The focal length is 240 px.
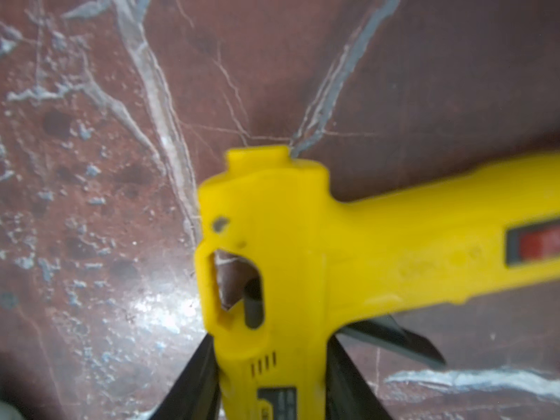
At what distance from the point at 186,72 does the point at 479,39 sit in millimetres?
88

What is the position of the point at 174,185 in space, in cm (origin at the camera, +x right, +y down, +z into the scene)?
(-3.7, -0.8, 8.1)

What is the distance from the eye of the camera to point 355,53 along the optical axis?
0.072 metres

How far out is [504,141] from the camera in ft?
0.260

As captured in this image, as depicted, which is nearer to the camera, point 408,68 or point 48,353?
point 408,68

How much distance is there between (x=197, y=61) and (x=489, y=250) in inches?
3.72

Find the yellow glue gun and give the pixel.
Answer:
[302,254]

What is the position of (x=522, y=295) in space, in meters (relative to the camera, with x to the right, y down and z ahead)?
(0.092, 0.030, 0.095)

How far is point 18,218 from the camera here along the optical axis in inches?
3.29

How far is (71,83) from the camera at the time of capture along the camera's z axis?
72mm

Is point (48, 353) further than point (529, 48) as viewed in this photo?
Yes

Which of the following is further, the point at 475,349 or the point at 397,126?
the point at 475,349

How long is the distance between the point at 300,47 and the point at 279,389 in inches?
3.76

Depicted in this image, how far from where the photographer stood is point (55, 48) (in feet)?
0.227

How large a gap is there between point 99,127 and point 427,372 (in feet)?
0.510

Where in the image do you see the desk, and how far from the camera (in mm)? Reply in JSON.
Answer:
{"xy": [48, 182], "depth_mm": 80}

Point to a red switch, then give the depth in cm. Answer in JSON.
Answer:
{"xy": [538, 242], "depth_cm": 6.3}

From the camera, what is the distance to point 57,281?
91mm

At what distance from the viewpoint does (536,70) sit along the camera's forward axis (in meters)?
0.074

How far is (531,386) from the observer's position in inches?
4.20
